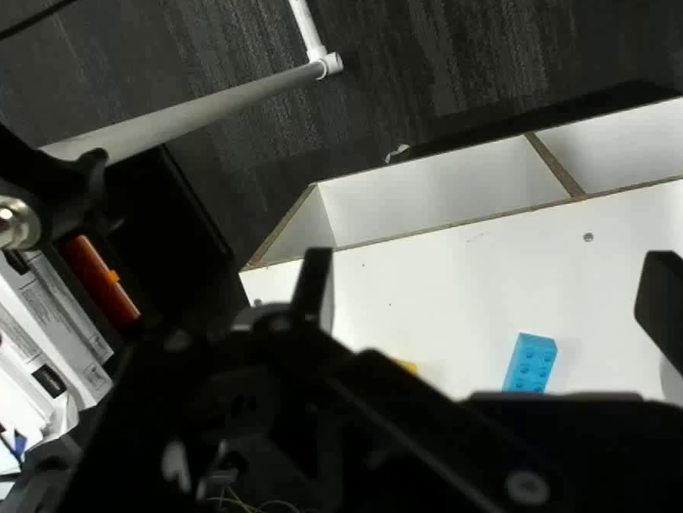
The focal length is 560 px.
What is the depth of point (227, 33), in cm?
122.1
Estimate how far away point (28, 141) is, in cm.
136.8
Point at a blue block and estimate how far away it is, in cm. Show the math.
Position in the image: (532, 364)
Endpoints: (510, 359), (552, 371)
Span in the image = sqrt((552 - 510)^2 + (371 - 359)^2) = 44 px
Actual span ≈ 3.7 cm
Distance = focal length * actual span / span in the image = 560 * 3.7 / 44 = 47.1 cm
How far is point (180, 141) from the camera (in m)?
1.31
